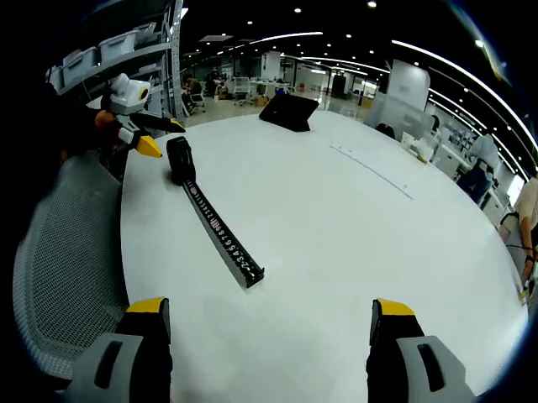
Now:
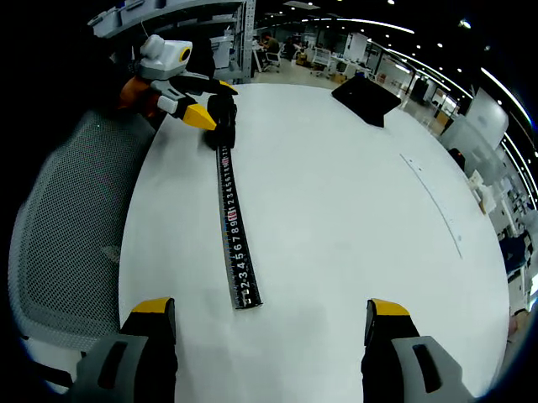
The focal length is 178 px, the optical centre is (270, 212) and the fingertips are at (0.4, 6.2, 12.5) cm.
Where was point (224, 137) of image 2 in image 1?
[186, 174]
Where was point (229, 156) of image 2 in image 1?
[196, 186]
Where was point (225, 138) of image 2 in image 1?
[187, 175]
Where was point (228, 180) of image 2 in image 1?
[201, 202]
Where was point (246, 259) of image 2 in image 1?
[249, 261]
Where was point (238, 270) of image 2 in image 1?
[246, 272]
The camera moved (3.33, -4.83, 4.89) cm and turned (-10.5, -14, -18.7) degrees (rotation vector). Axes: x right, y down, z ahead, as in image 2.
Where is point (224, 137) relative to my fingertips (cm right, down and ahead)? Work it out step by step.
In image 1: (186, 174)
Lens distortion: too large to triangulate
Estimated depth ≈ 26.7 cm
Right of the camera ≈ -7.7 cm
Down from the camera ≈ -12.5 cm
Offset = (right, down, depth) − fingertips = (-7.7, -12.5, 26.7) − (0.4, 6.2, 12.5) = (-8.1, -18.7, 14.2) cm
Between the fingers? no
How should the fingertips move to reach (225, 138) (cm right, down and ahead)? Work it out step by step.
In image 1: (187, 175)
Lens distortion: too large to triangulate
Estimated depth ≈ 26.9 cm
Right of the camera ≈ -7.4 cm
Down from the camera ≈ -12.2 cm
Offset = (right, down, depth) − fingertips = (-7.4, -12.2, 26.9) − (0.4, 6.2, 12.5) = (-7.8, -18.4, 14.4) cm
Between the fingers? no
